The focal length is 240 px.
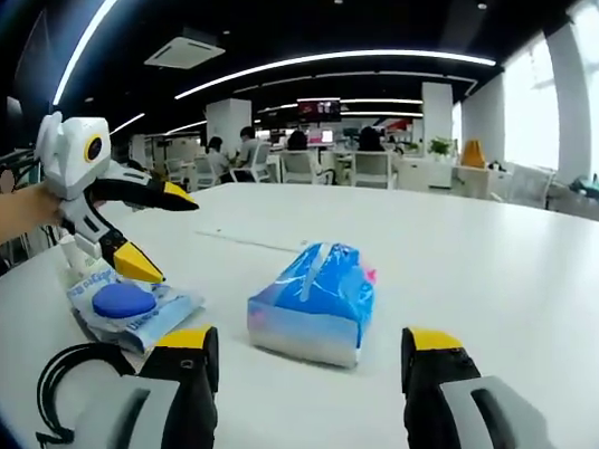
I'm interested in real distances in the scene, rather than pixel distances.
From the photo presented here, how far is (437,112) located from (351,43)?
78.00 inches

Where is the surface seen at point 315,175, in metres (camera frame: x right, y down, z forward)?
(0.172, -0.516, 2.477)

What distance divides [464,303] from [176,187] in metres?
0.373

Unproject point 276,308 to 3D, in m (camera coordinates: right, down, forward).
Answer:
(-0.018, 0.066, 0.178)

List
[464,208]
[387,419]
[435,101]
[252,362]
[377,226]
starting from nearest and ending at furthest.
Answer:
[387,419]
[252,362]
[377,226]
[464,208]
[435,101]

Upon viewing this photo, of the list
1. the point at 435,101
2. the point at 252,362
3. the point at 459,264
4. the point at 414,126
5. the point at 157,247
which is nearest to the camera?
the point at 252,362

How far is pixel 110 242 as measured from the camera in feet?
0.513

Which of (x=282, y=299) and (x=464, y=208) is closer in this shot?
(x=282, y=299)

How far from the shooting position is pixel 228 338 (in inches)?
8.24

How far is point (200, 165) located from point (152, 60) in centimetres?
177.9

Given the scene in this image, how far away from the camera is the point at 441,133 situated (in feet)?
11.308

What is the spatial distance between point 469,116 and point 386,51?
2.165 metres

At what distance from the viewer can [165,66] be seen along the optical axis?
2.638 m

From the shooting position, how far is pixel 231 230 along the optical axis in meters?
0.509

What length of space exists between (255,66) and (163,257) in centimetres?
385.2

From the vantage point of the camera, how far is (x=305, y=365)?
0.584 feet

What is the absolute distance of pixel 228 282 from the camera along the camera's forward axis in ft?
1.027

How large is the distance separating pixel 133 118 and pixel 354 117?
15.661 ft

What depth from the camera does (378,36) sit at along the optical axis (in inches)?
91.53

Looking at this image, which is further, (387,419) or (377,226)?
(377,226)

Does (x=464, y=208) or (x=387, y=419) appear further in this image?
(x=464, y=208)

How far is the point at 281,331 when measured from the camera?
18.0 cm

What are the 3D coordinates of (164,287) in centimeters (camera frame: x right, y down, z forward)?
(-17.9, 8.3, 27.0)
